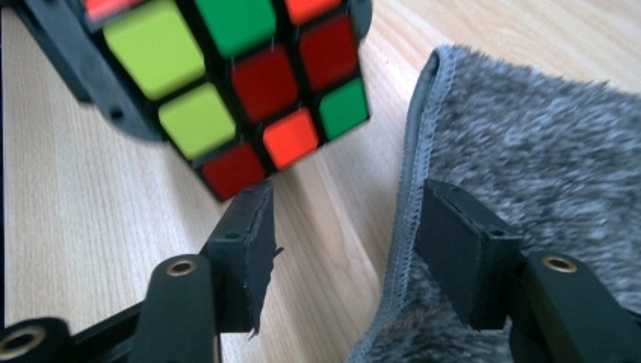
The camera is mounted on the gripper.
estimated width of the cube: 0.016 meters
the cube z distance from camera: 0.087 meters
